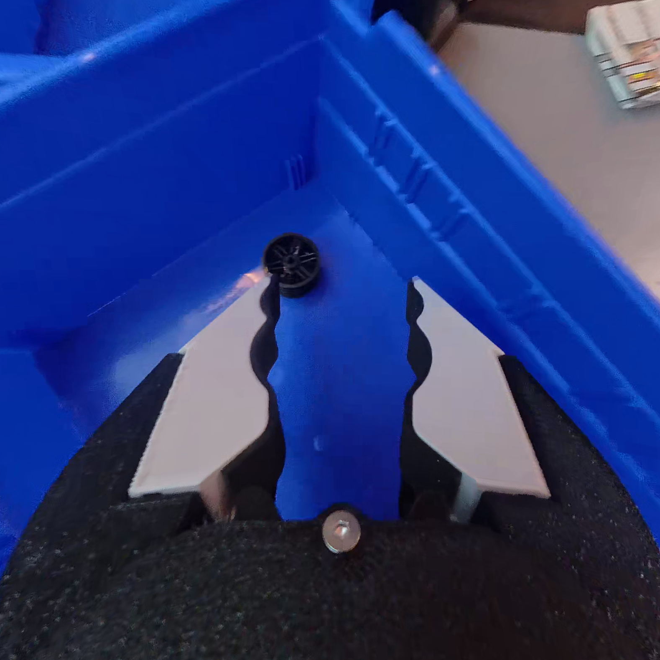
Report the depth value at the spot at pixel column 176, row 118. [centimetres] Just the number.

12.6

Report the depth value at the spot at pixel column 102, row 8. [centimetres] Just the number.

21.8

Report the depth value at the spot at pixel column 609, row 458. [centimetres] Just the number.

14.3

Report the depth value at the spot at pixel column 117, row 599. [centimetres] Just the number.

4.8

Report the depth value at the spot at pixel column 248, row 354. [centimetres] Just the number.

9.4

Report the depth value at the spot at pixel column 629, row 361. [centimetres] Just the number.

10.7

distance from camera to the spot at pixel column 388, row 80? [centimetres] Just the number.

11.7

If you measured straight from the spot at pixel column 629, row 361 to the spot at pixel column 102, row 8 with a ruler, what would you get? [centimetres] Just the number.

34.9

